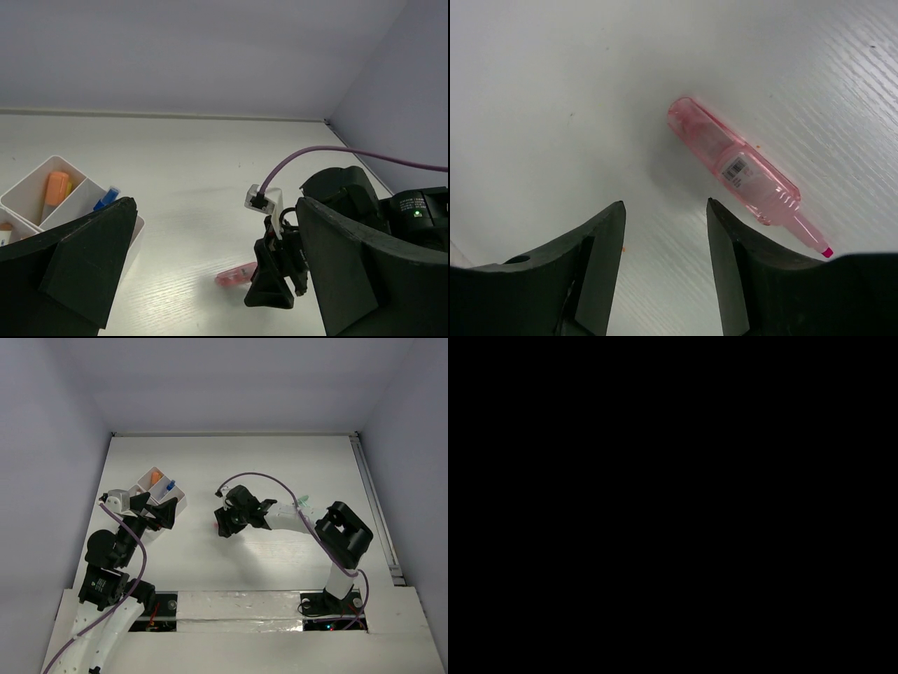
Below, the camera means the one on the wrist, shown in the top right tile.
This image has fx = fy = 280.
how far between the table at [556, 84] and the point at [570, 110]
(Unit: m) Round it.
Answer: ~0.02 meters
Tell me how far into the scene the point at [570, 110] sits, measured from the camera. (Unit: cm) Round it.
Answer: ~18 centimeters
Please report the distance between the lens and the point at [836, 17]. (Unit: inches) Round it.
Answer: ~5 inches
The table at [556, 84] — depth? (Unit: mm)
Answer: ~181 millimeters
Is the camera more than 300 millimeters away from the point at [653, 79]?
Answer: no
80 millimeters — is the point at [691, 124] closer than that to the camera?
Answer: no
